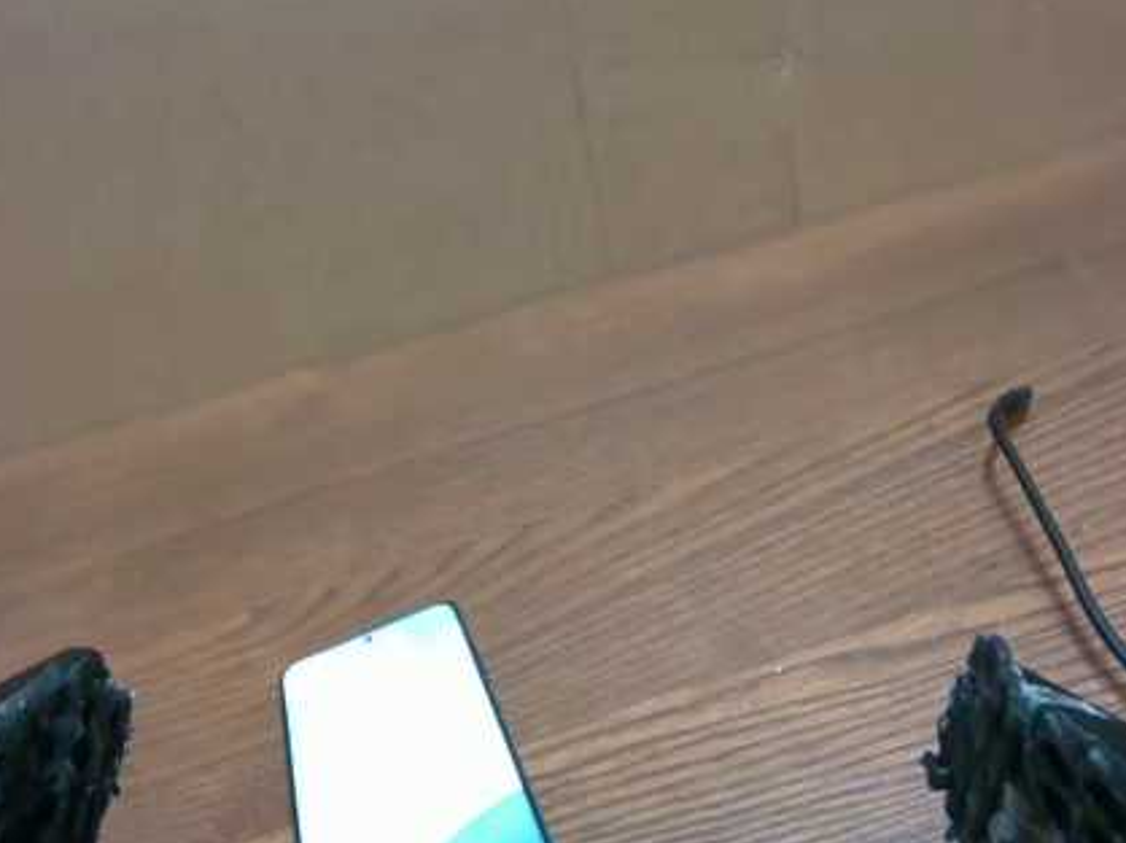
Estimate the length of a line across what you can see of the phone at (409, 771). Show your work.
Real span ≈ 7.3 cm
Edge pixels: (295, 816), (506, 733)
Span in the image = √((506 − 295)² + (816 − 733)²) = 227 px
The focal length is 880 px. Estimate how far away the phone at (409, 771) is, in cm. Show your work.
Depth = focal length × real span ÷ span in the image = 880 × 7.3 ÷ 227 = 28.3 cm
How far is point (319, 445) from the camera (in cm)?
51.6
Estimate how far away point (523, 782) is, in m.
0.28
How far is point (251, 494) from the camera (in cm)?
48.3
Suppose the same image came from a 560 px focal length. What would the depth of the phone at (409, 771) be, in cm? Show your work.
Depth = focal length × real span ÷ span in the image = 560 × 7.3 ÷ 227 = 18.0 cm
